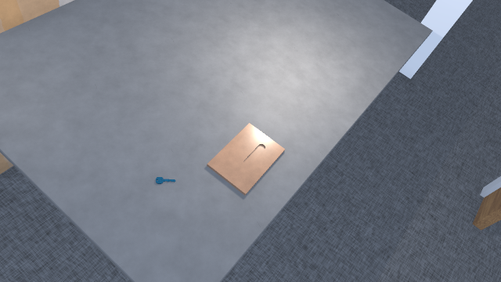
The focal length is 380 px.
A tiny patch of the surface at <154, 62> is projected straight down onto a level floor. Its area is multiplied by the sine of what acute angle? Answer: about 90°
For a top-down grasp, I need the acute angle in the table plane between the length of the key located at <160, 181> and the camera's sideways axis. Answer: about 4°
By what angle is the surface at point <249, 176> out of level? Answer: about 0°
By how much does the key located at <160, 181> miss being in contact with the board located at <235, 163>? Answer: about 9.6 centimeters
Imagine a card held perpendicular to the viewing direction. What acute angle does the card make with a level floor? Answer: about 35°
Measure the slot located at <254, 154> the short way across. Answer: about 2.1 centimeters
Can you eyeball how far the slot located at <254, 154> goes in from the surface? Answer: about 0.5 centimeters
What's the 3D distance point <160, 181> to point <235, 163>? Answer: about 20.8 centimeters
